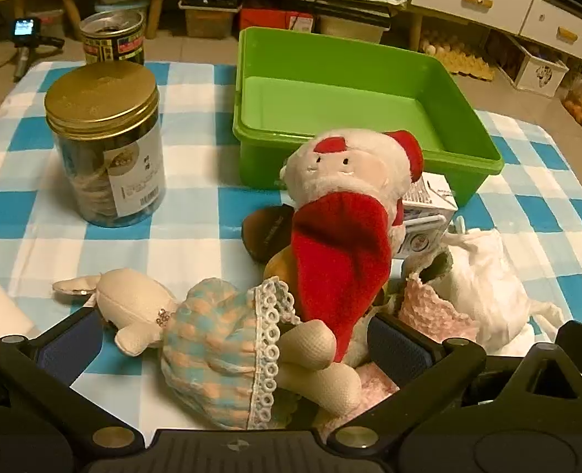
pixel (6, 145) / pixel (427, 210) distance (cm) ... 40
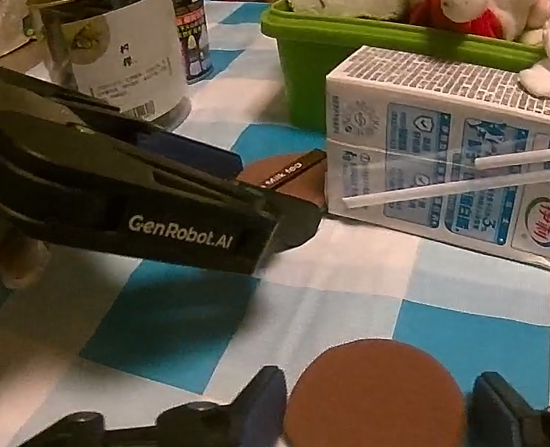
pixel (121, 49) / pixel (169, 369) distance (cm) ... 17
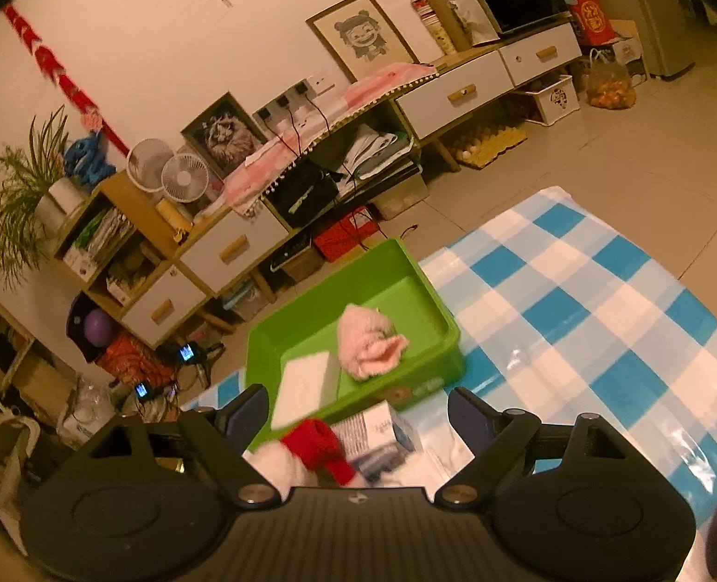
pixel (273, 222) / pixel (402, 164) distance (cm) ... 48
